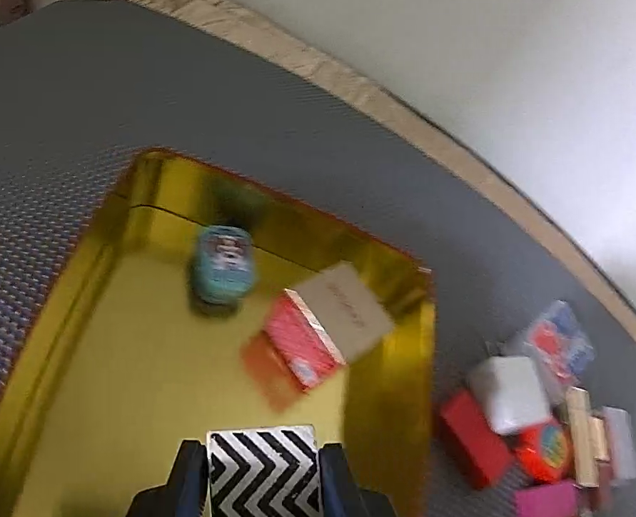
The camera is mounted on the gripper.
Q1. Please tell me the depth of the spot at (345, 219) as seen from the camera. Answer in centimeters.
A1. 32.4 centimeters.

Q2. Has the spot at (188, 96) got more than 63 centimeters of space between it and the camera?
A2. No.

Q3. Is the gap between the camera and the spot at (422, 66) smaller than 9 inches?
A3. No.

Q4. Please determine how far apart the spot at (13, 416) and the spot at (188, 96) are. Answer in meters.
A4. 0.279 meters.

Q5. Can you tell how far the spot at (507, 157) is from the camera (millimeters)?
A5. 484 millimeters.

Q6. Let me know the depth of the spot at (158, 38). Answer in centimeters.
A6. 37.5 centimeters.

